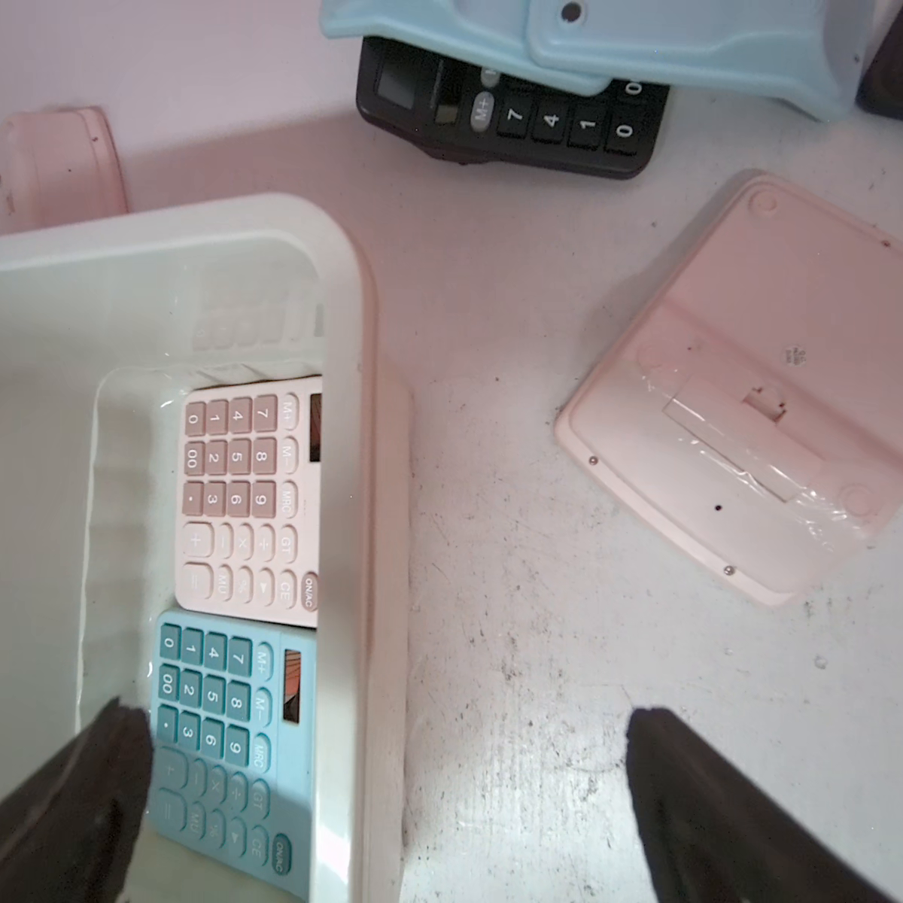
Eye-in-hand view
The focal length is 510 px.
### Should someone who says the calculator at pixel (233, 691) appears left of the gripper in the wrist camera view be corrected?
no

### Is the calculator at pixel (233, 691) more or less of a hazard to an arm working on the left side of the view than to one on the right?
more

